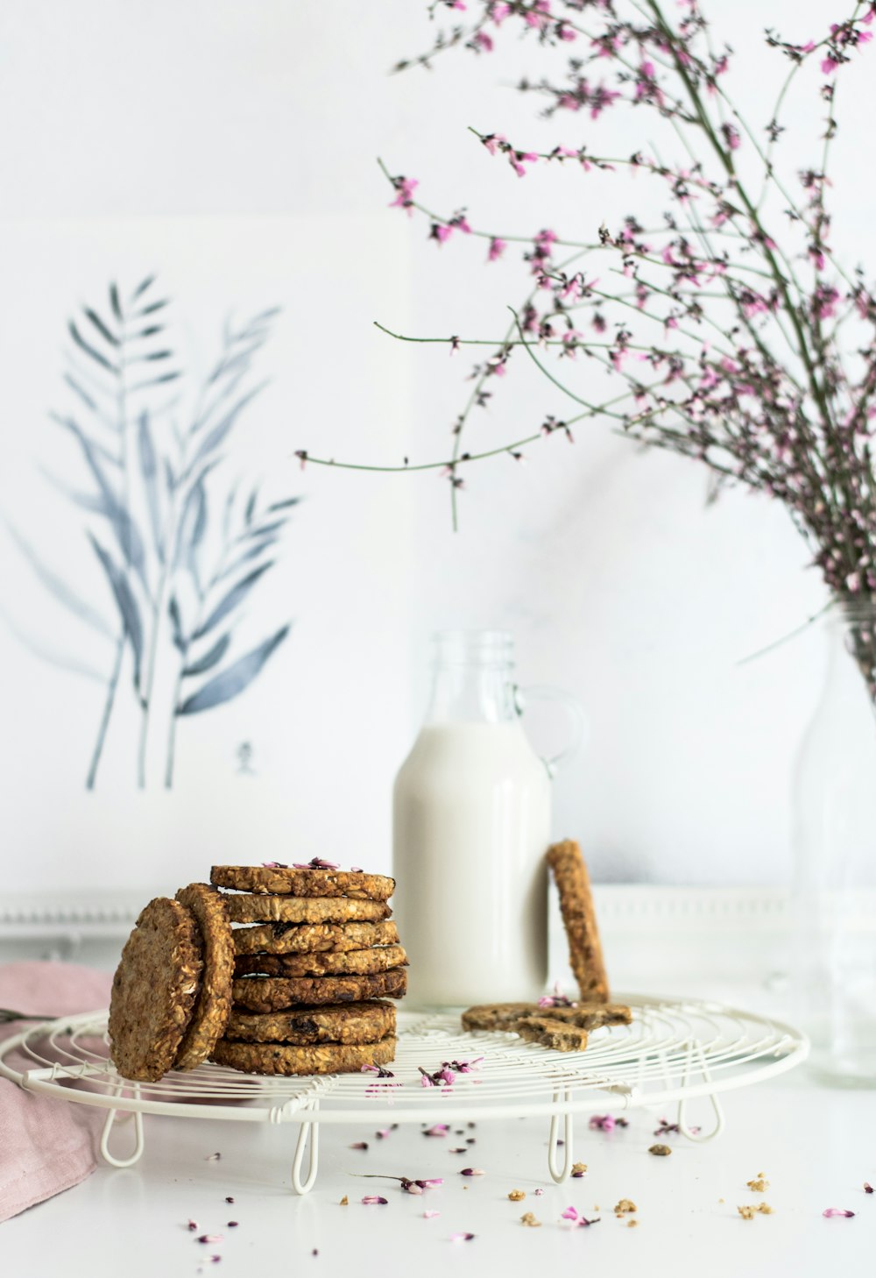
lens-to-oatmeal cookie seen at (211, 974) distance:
73 centimeters
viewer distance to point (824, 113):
109 centimeters
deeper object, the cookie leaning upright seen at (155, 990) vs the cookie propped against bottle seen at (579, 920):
the cookie propped against bottle
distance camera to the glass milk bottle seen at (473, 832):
90 centimeters
